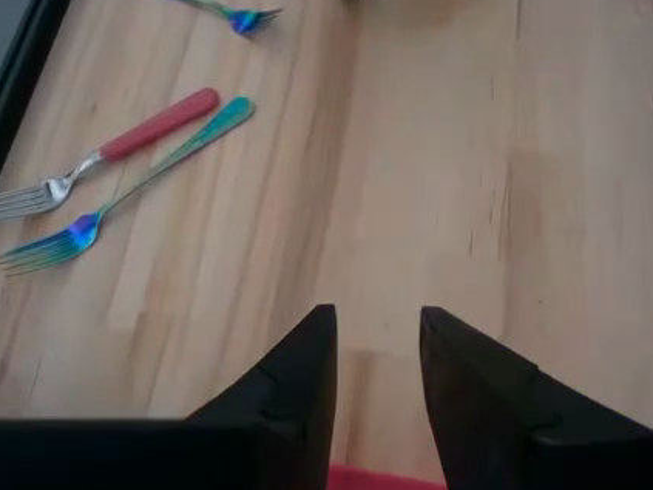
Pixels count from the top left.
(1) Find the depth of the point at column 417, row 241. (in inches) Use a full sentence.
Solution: The depth of the point at column 417, row 241 is 12.3in.
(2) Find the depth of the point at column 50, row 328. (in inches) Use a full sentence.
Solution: The depth of the point at column 50, row 328 is 13.6in.
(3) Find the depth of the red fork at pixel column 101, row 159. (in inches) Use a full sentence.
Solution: The depth of the red fork at pixel column 101, row 159 is 14.9in.
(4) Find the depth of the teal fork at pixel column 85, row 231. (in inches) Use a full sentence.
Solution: The depth of the teal fork at pixel column 85, row 231 is 14.2in.
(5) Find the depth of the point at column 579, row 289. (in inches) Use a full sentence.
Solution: The depth of the point at column 579, row 289 is 11.1in.
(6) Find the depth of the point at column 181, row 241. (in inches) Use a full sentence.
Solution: The depth of the point at column 181, row 241 is 13.7in.
